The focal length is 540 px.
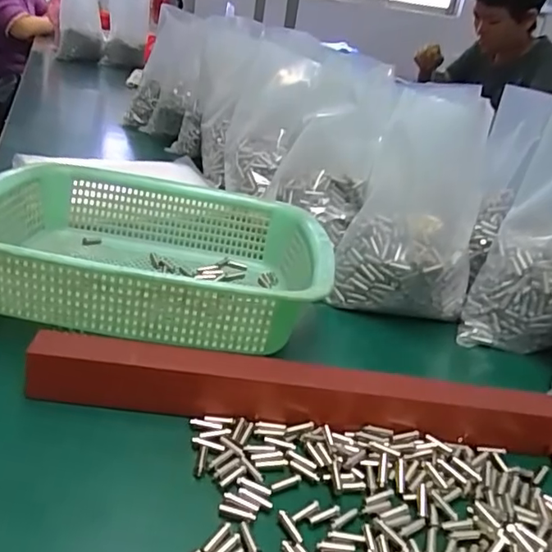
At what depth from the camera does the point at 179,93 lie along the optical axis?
972mm

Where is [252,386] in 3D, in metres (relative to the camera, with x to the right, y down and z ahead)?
(-0.016, 0.074, 0.370)

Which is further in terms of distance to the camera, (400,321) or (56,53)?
(56,53)

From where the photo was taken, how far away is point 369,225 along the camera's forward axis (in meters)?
0.53

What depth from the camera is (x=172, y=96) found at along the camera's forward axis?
3.163 feet

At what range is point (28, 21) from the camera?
202.2 centimetres

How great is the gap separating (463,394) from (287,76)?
52.2 cm

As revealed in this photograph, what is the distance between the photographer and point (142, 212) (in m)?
0.58

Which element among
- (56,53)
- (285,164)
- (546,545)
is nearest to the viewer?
(546,545)

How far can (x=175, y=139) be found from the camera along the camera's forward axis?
97.9cm

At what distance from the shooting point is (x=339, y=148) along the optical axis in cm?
60.1

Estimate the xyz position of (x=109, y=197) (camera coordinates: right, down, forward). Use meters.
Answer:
(-0.177, -0.084, 0.567)

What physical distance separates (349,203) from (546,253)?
205 mm

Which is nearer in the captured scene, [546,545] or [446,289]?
[546,545]

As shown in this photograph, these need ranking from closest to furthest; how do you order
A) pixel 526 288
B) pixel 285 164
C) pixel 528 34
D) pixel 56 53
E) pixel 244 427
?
pixel 244 427 → pixel 526 288 → pixel 285 164 → pixel 528 34 → pixel 56 53

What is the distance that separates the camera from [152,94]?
1.04 meters

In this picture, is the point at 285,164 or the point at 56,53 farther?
the point at 56,53

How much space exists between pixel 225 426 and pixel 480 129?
0.35 metres

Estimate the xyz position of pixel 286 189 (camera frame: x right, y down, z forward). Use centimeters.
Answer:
(1.2, -9.6, 59.9)

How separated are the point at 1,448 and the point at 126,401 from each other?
0.258 ft

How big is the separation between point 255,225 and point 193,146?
0.41 m

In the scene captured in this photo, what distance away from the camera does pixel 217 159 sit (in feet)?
2.69

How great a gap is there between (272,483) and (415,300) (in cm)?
25.5
